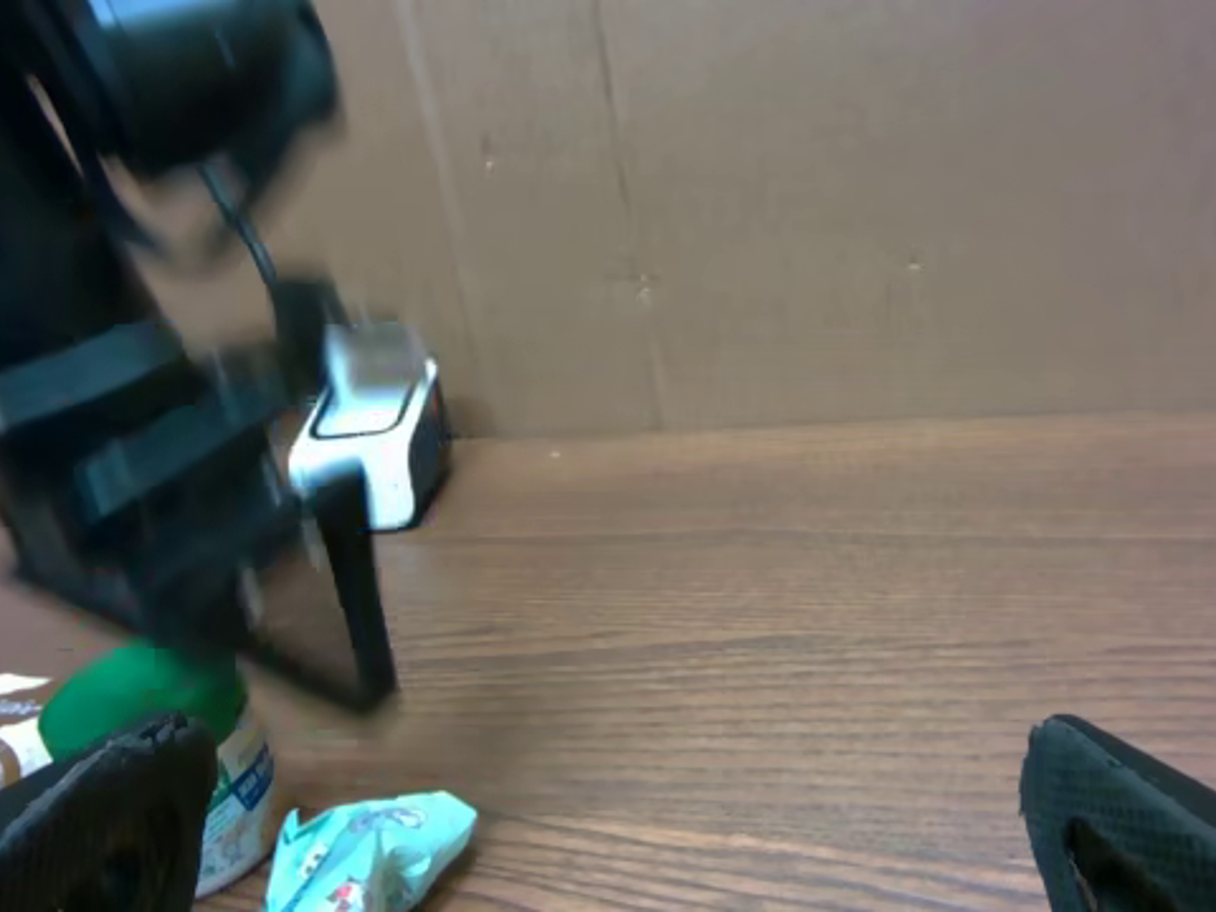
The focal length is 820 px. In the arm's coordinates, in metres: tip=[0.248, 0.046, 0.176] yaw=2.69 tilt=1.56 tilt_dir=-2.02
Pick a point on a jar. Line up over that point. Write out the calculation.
Jar: at (140, 685)
Going straight down, the gripper lands: below the picture
Gap right in the picture ≈ -0.205 m
Gap up in the picture ≈ 0.168 m
Picture right, in the arm's axes = (cos(yaw), sin(yaw)) = (cos(2.69), sin(2.69)) = (-0.900, 0.436)
Picture up, in the arm's axes = (-sin(yaw), cos(yaw)) = (-0.436, -0.900)
Move = gap right × picture right + gap up × picture up = -0.205 × (-0.900, 0.436) + 0.168 × (-0.436, -0.900) = (0.111, -0.241) m
Goal = tip + move = (0.248, 0.046) + (0.111, -0.241) = (0.359, -0.195) m
Length of the move = √(0.111² + (-0.241)²) = 0.265 m
Lined up before the move (within 0.02 m)? 0.265 ≥ 0.02, so no
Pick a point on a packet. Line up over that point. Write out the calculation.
Packet: at (371, 849)
Going straight down, the gripper lands: below the picture
Gap right in the picture ≈ -0.113 m
Gap up in the picture ≈ 0.121 m
Picture right, in the arm's axes = (cos(yaw), sin(yaw)) = (cos(2.69), sin(2.69)) = (-0.900, 0.436)
Picture up, in the arm's axes = (-sin(yaw), cos(yaw)) = (-0.436, -0.900)
Move = gap right × picture right + gap up × picture up = -0.113 × (-0.900, 0.436) + 0.121 × (-0.436, -0.900) = (0.049, -0.158) m
Goal = tip + move = (0.248, 0.046) + (0.049, -0.158) = (0.297, -0.112) m
Length of the move = √(0.049² + (-0.158)²) = 0.165 m
Lined up before the move (within 0.02 m)? 0.165 ≥ 0.02, so no
